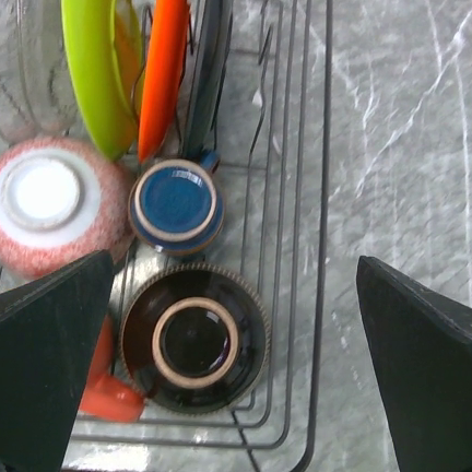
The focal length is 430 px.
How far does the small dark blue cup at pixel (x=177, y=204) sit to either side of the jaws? left: 1.6 inches
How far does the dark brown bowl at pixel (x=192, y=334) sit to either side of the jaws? left: 1.2 inches
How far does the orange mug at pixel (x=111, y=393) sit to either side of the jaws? left: 3.0 inches
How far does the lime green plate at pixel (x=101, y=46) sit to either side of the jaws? left: 3.4 inches
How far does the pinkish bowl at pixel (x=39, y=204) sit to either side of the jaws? left: 5.2 inches
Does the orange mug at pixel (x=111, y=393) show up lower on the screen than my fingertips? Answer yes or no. yes
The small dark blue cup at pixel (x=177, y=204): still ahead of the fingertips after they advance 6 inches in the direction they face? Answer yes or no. no
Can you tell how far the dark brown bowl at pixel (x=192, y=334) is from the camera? 10.6 inches
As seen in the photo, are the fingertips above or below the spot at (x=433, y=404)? above
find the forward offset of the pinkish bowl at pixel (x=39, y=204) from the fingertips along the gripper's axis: 3.7 inches
